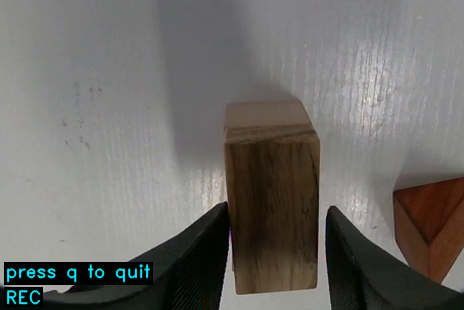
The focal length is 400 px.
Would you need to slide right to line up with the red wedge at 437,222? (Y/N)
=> Y
